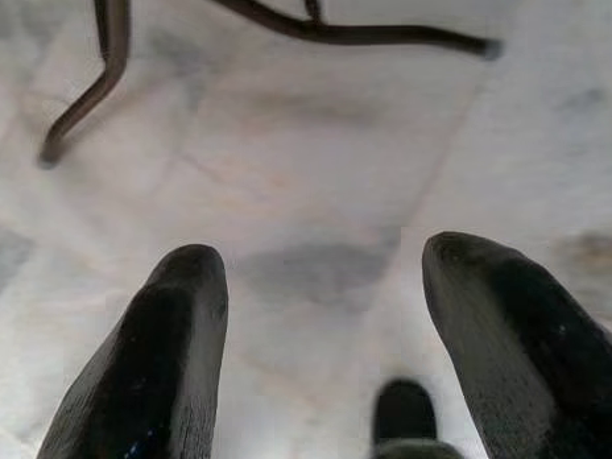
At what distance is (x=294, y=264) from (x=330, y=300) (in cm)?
6.2

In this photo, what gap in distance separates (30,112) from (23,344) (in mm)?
353

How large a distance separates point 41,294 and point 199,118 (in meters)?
0.335

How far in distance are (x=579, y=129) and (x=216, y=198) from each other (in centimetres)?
45.2

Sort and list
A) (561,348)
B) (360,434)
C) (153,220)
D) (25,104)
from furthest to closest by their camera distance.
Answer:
(25,104) → (153,220) → (360,434) → (561,348)

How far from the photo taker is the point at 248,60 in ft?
2.455

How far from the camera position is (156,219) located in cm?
72.3

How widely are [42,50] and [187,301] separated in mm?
892

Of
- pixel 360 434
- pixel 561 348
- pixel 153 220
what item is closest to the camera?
pixel 561 348

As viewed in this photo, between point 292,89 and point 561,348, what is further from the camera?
point 292,89

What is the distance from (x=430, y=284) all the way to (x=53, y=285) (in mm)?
740

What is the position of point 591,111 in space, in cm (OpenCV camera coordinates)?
(33.7, -14.0, 64.1)

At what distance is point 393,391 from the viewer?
2.046 ft

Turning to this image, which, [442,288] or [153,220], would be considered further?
[153,220]

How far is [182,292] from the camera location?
0.073m

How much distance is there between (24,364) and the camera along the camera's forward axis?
0.721 m

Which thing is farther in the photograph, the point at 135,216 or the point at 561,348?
the point at 135,216

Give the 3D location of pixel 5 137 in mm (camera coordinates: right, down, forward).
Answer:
(-471, -143, 804)

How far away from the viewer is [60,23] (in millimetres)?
812

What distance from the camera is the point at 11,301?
2.443 feet

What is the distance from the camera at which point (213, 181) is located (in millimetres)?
715

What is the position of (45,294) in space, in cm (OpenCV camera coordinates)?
(-36.8, 9.3, 73.6)

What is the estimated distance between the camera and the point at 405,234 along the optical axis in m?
0.652
